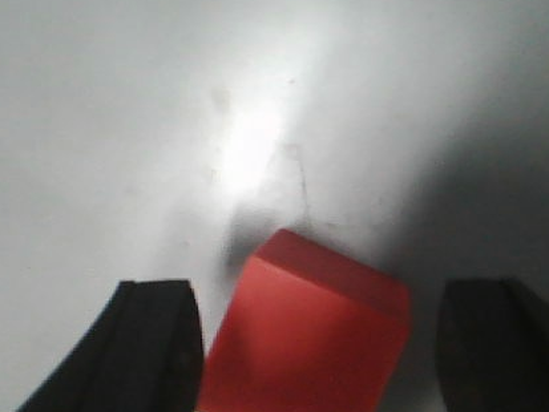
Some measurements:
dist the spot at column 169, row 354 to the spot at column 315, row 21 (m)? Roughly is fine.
The Euclidean distance from the spot at column 169, row 354 to the spot at column 315, row 21 measures 0.10 meters.

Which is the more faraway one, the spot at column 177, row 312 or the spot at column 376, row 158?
Between the spot at column 177, row 312 and the spot at column 376, row 158, the greater distance from the camera belongs to the spot at column 376, row 158.

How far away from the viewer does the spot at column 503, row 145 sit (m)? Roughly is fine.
The spot at column 503, row 145 appears at a camera distance of 0.15 meters.

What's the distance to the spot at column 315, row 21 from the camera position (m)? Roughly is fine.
By my estimate, the spot at column 315, row 21 is 0.16 meters from the camera.

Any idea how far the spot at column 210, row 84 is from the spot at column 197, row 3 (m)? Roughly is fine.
A string stretched from the spot at column 210, row 84 to the spot at column 197, row 3 would measure 0.02 meters.

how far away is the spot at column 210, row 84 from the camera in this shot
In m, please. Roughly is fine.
The range from the camera to the spot at column 210, row 84 is 0.17 meters.

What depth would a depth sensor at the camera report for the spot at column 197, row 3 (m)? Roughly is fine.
The camera is separated from the spot at column 197, row 3 by 0.17 meters.

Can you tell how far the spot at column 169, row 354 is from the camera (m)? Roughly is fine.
The z-distance from the camera to the spot at column 169, row 354 is 0.10 meters.

